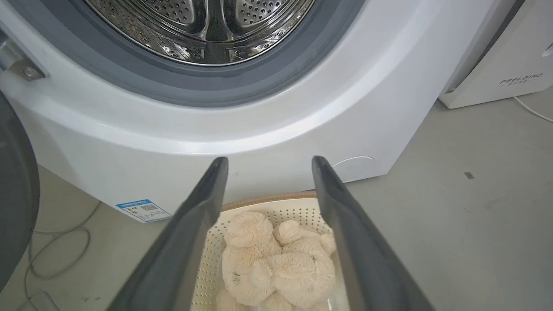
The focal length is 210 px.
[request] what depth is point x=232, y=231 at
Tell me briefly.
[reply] It's 36.3cm away.
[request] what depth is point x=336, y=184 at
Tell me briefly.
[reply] It's 8.3cm away.
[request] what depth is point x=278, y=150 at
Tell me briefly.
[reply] It's 35.6cm away.
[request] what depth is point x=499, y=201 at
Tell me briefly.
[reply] It's 46.7cm away.
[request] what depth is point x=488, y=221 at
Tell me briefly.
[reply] It's 44.5cm away.
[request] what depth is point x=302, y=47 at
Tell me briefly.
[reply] It's 25.3cm away.
